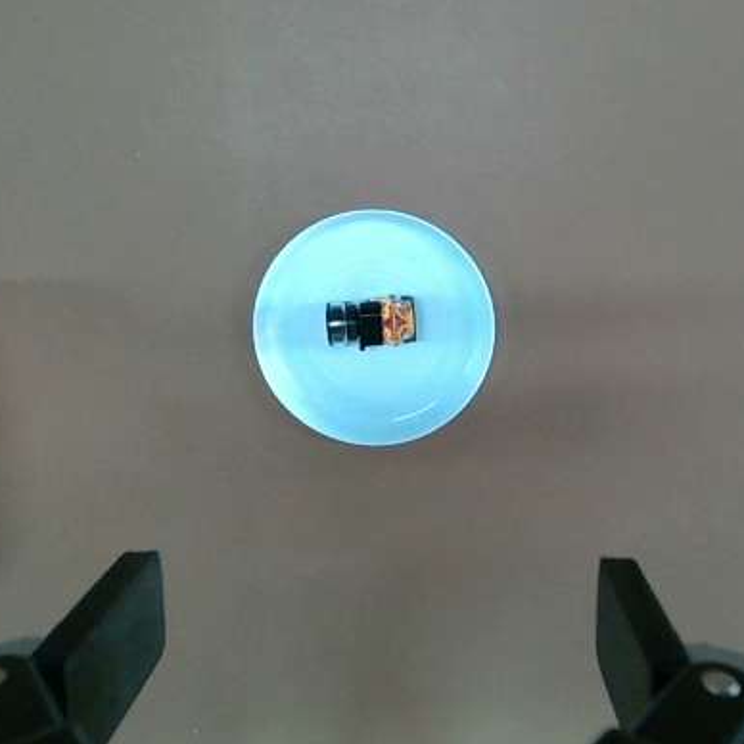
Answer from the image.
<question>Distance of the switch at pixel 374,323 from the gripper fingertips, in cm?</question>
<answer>Looks like 39.4 centimetres.</answer>
